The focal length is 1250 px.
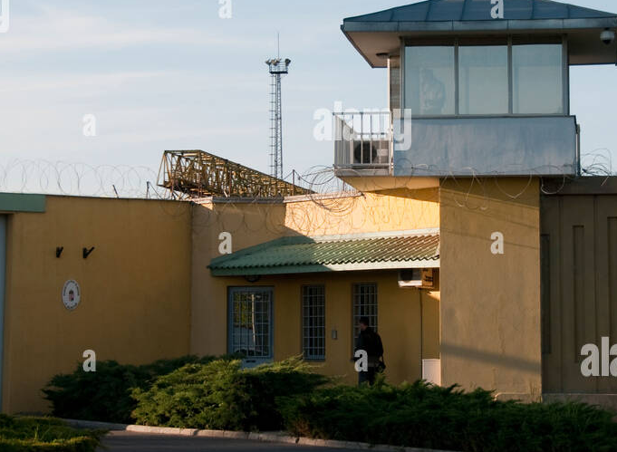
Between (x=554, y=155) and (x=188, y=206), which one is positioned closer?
(x=554, y=155)

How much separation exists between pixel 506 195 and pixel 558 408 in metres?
4.94

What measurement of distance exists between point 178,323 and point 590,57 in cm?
1034

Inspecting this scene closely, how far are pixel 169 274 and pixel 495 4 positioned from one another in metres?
9.59

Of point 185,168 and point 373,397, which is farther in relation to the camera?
point 185,168

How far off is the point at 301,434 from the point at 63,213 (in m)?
8.58

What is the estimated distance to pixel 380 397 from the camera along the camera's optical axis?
1853cm

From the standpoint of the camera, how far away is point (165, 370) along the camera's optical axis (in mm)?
22445

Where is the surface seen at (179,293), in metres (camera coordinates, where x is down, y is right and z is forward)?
(1.41, -2.71, 26.66)

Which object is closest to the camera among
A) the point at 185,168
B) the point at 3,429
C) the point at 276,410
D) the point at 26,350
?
the point at 3,429

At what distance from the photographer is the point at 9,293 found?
2418cm

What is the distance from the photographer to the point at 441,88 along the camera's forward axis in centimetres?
2081

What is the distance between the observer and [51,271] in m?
24.8

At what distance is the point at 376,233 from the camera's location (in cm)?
2392

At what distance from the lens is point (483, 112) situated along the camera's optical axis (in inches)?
814

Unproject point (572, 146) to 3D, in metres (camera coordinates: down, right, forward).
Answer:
(-1.30, 4.31, 20.25)

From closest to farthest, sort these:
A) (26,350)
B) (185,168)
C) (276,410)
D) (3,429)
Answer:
(3,429)
(276,410)
(26,350)
(185,168)

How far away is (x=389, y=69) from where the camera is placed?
22.6m

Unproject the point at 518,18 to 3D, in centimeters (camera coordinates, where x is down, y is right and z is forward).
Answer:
(-340, 345, 2030)

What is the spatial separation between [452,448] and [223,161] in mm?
17965

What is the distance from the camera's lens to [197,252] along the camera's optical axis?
26.7m

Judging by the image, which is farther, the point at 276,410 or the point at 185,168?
the point at 185,168

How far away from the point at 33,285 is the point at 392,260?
23.9 ft
